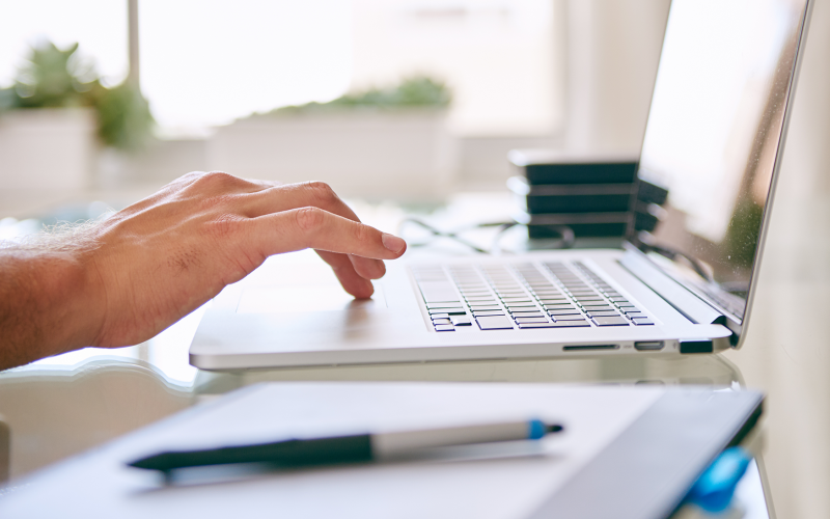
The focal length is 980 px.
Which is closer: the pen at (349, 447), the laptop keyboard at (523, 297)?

The pen.

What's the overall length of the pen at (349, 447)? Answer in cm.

Roughly 15.3 centimeters.

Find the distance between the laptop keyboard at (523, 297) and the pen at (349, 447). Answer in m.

Roughly 0.175 meters.

